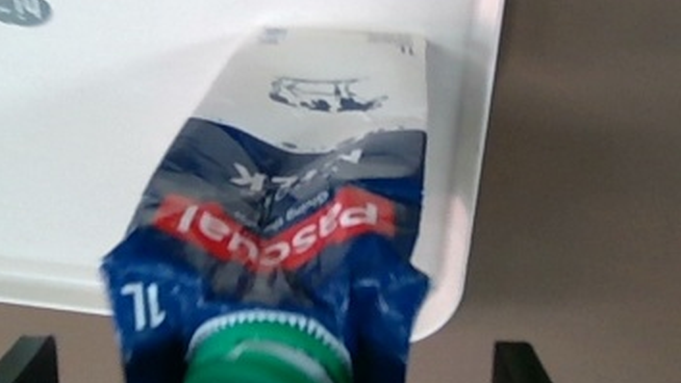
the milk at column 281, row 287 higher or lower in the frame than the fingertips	higher
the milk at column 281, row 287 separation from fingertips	28 mm
